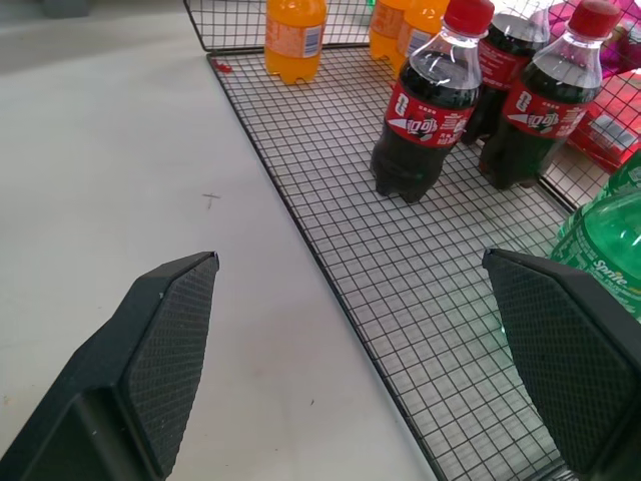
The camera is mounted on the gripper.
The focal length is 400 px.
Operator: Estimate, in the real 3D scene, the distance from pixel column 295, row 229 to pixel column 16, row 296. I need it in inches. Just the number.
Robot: 7.3
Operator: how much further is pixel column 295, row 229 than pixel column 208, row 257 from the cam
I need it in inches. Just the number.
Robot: 8.4
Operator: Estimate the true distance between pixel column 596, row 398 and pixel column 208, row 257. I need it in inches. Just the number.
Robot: 3.2
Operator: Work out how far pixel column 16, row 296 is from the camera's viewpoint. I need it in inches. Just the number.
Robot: 9.3
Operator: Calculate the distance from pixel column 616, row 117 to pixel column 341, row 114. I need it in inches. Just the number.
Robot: 11.1
